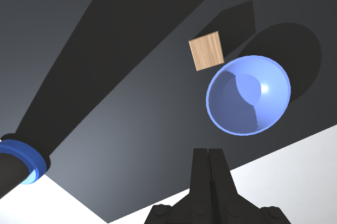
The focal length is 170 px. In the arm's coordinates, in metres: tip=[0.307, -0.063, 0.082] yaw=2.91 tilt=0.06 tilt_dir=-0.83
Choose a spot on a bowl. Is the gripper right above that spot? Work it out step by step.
Bowl: at (248, 95)
Where the gripper would land: (204, 96)
Gap right in the picture ≈ 0.059 m
Gap up in the picture ≈ 0.005 m
Picture right, in the arm's axes = (cos(yaw), sin(yaw)) = (cos(2.91), sin(2.91)) = (-0.973, 0.230)
Picture up, in the arm's axes = (-sin(yaw), cos(yaw)) = (-0.230, -0.973)
Move = gap right * picture right + gap up * picture up = 0.059 * (-0.973, 0.230) + 0.005 * (-0.230, -0.973) = (-0.059, 0.009) m
Goal = tip + move = (0.307, -0.063) + (-0.059, 0.009) = (0.248, -0.054) m
Length of the move = sqrt((-0.059)^2 + 0.009^2) = 0.060 m
Lined up (within 0.02 m)? 0.060 >= 0.02, so no
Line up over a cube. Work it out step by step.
Cube: at (207, 51)
Where the gripper would land: (204, 96)
Gap right in the picture ≈ 0.000 m
Gap up in the picture ≈ 0.061 m
Picture right, in the arm's axes = (cos(yaw), sin(yaw)) = (cos(2.91), sin(2.91)) = (-0.973, 0.230)
Picture up, in the arm's axes = (-sin(yaw), cos(yaw)) = (-0.230, -0.973)
Move = gap right * picture right + gap up * picture up = 0.000 * (-0.973, 0.230) + 0.061 * (-0.230, -0.973) = (-0.014, -0.059) m
Goal = tip + move = (0.307, -0.063) + (-0.014, -0.059) = (0.293, -0.122) m
Length of the move = sqrt((-0.014)^2 + (-0.059)^2) = 0.061 m
Lined up before moving (within 0.02 m)? 0.061 >= 0.02, so no
